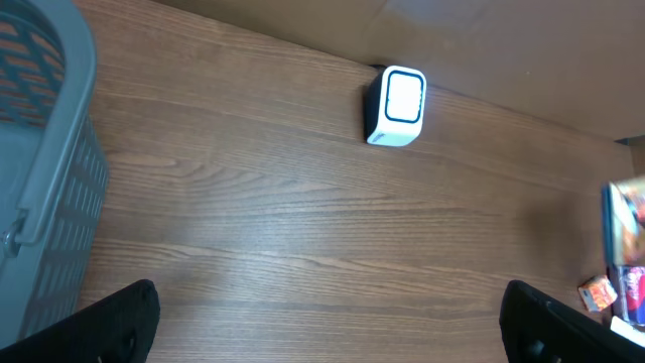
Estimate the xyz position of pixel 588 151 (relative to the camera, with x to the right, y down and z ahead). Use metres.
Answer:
(0.690, -0.081, 0.846)

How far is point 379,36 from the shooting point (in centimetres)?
57.3

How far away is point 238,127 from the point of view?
1.729ft

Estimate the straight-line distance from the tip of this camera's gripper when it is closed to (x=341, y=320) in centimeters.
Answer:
46.5

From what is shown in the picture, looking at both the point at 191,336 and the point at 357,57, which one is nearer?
the point at 191,336

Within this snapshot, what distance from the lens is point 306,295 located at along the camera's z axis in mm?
510

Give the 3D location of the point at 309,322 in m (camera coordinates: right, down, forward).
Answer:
(-0.022, 0.214, 0.502)

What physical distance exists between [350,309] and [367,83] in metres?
0.415

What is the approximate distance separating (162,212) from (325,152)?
272 mm

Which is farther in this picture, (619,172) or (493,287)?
(619,172)

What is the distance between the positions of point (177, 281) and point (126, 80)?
0.305 metres

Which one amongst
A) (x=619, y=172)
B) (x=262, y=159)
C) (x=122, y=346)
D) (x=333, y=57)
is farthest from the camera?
(x=619, y=172)

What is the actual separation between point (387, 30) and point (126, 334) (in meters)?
0.585

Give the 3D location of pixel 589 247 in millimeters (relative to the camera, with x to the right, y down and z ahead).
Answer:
(632, 154, 771)

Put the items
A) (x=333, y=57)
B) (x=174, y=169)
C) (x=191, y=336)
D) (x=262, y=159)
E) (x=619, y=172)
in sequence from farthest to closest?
(x=619, y=172) → (x=333, y=57) → (x=262, y=159) → (x=174, y=169) → (x=191, y=336)

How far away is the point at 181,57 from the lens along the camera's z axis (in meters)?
0.518

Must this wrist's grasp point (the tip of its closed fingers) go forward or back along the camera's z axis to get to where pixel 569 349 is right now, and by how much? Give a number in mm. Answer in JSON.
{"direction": "back", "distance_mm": 27}

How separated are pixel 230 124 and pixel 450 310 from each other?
1.671 ft

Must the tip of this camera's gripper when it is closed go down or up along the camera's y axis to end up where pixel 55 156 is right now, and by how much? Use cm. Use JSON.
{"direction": "up", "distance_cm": 4.9}

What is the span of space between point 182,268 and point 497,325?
0.581 m

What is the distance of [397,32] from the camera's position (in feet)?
1.844

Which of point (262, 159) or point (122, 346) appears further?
point (262, 159)

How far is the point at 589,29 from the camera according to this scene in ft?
1.718

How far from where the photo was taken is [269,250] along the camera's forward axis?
50.4cm

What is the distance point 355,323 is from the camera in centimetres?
52.8

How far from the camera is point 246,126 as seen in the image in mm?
532

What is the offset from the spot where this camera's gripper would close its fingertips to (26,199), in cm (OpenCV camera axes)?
(-17.0, -2.4, 9.1)
